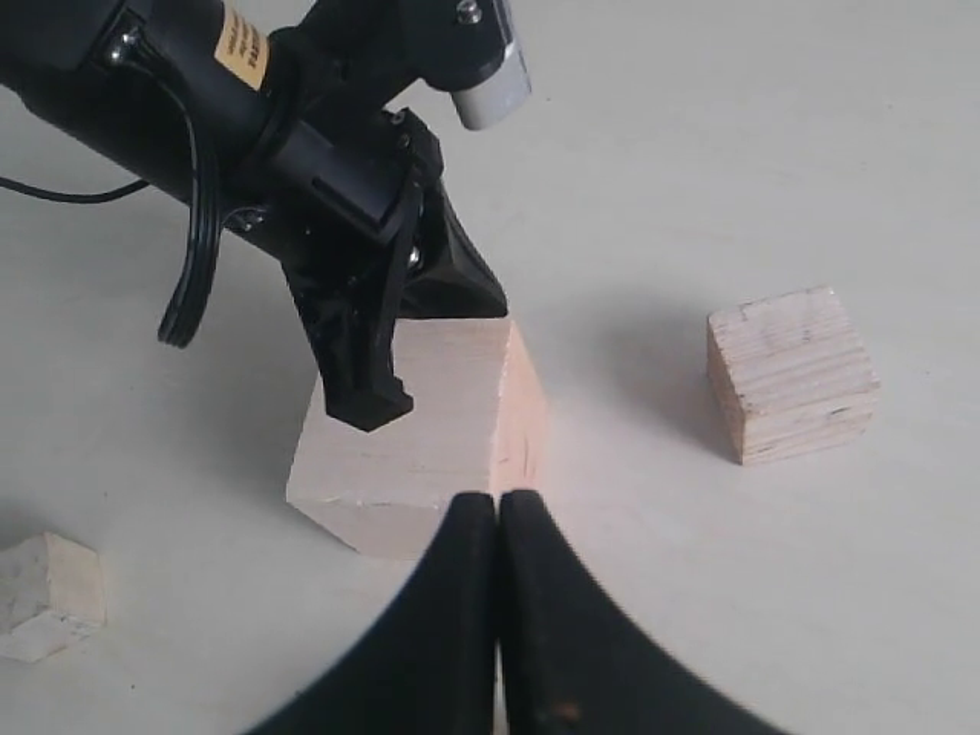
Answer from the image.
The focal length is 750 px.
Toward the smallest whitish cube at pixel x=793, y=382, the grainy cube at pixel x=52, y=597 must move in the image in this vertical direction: up.
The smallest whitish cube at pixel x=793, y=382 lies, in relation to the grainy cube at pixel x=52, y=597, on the right side of it in the image.
